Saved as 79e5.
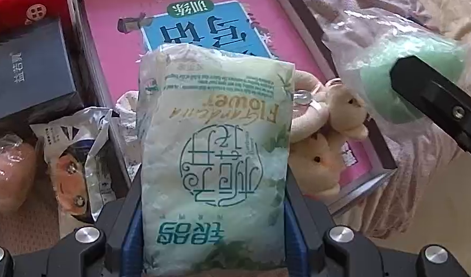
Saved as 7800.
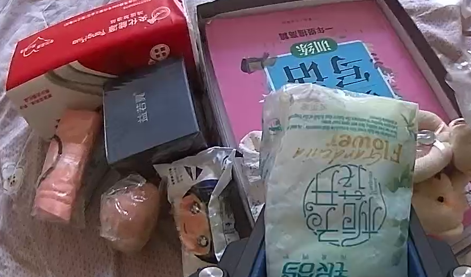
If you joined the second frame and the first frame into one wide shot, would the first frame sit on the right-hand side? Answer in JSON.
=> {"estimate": "yes"}
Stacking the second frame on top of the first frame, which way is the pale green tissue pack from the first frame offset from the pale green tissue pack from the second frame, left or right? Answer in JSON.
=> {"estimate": "left"}
